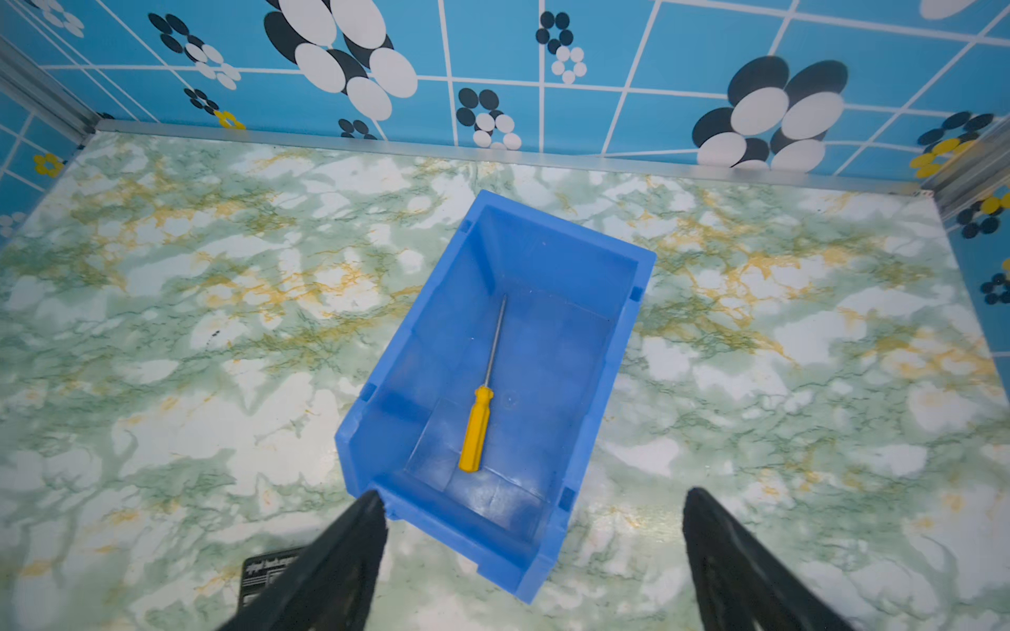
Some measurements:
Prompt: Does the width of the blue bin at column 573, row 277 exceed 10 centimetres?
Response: yes

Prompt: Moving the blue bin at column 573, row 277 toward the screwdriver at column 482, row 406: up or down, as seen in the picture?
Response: down

